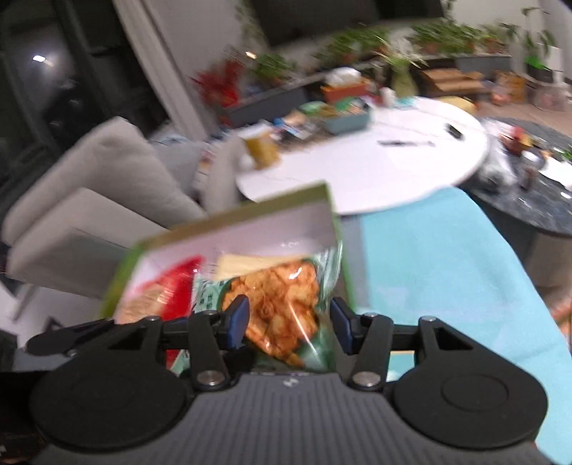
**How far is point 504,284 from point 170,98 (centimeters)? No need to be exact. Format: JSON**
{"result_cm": 228}

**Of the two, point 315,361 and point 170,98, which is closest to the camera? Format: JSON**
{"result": "point 315,361"}

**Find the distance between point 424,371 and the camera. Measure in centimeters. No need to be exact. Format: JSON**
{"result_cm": 5}

